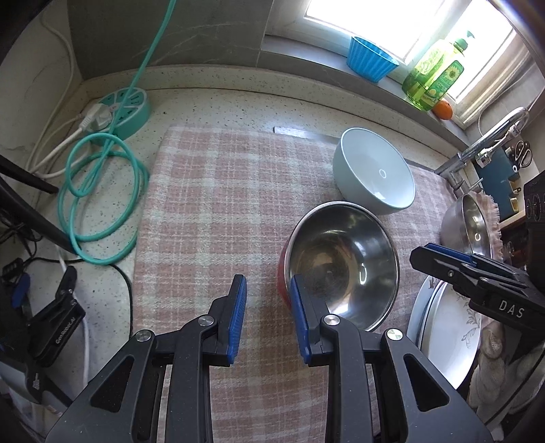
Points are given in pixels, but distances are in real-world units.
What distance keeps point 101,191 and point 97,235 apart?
0.204ft

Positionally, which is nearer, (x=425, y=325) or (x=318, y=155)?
(x=425, y=325)

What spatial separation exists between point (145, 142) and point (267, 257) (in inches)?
9.28

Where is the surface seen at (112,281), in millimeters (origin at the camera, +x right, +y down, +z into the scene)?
(-171, 60, 176)

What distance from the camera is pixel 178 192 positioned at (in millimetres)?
197

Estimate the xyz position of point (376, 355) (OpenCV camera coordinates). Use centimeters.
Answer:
(4.2, 5.0, 6.3)

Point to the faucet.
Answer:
(484, 150)

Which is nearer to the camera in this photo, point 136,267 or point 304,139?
point 136,267

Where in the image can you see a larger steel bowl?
(468, 225)

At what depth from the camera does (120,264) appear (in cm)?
18.5

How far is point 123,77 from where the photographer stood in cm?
23.7

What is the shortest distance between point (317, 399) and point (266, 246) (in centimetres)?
17.3

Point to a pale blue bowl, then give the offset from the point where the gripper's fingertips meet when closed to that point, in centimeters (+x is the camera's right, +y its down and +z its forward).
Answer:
(375, 170), offset (13.5, -10.5, 10.5)

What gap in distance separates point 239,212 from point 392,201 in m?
0.178

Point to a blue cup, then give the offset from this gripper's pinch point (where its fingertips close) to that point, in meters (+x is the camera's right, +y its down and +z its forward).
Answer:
(371, 63), offset (0.197, -0.346, 0.142)

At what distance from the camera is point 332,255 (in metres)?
0.183

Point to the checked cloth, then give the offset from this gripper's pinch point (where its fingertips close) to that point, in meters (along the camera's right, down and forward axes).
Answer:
[218, 204], offset (-0.050, -0.056, 0.072)

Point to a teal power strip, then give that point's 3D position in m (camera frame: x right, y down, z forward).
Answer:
(119,109), at (-0.205, -0.161, 0.200)

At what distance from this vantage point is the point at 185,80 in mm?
285

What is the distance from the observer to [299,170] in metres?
0.243

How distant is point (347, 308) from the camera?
169 millimetres

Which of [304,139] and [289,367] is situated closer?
[289,367]

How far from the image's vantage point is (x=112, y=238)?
0.631 feet
